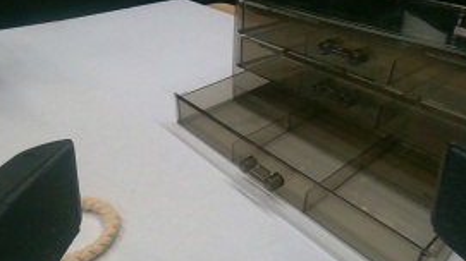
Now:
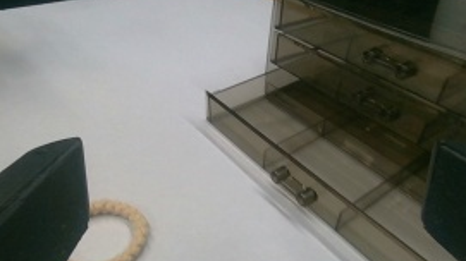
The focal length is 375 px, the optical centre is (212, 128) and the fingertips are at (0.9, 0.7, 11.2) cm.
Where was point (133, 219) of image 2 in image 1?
[103, 212]
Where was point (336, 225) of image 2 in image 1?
[303, 208]
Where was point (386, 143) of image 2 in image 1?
[347, 130]
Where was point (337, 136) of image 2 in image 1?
[303, 130]
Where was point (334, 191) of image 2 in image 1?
[301, 174]
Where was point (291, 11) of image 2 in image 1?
[252, 15]
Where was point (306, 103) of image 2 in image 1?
[273, 103]
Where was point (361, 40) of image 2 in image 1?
[317, 34]
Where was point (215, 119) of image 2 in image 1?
[185, 121]
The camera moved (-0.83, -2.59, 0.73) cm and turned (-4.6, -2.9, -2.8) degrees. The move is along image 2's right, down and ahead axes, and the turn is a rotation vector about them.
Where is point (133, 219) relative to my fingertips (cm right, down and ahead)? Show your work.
Same point in image 1: (103, 212)
Lens distortion: small
Without the rotation = (103, 212) rotated by (4.6, 2.9, 2.8) degrees = (122, 175)
Parallax in y = 175 - 219 = -44 px
Pixels from centre = 175 - 128 = 47 px
Depth = (focal length * move down - pixels from centre * move ahead) / parallax = (375 * (-2.59) - 47 * 0.73) / (-44) = (-971.25 - 34.31) / (-44) = -1005.56 / (-44) = 22.9 cm
Right of the camera = (x - centre x) * depth / focal length = (133 - 212) * 22.9 / 375 = -4.8 cm
Down from the camera = (y - centre y) * depth / focal length = (219 - 128) * 22.9 / 375 = 5.6 cm
Offset = (right, down, depth) - fingertips = (-4.8, 5.6, 22.9) - (0.9, 0.7, 11.2) = (-5.7, 4.9, 11.7) cm
Would the fingertips close on that exact spot? no
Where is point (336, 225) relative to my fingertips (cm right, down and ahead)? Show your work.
Same point in image 1: (303, 208)
Lens distortion: small
Without the rotation = (303, 208) rotated by (4.6, 2.9, 2.8) degrees = (319, 183)
Parallax in y = 183 - 225 = -42 px
Pixels from centre = 183 - 128 = 55 px
Depth = (focal length * move down - pixels from centre * move ahead) / parallax = (375 * (-2.59) - 55 * 0.73) / (-42) = (-971.25 - 40.15) / (-42) = -1011.4 / (-42) = 24.1 cm
Right of the camera = (x - centre x) * depth / focal length = (336 - 212) * 24.1 / 375 = 8.0 cm
Down from the camera = (y - centre y) * depth / focal length = (225 - 128) * 24.1 / 375 = 6.2 cm
Offset = (right, down, depth) - fingertips = (8.0, 6.2, 24.1) - (0.9, 0.7, 11.2) = (7.1, 5.5, 12.9) cm
Would the fingertips close on that exact spot? no
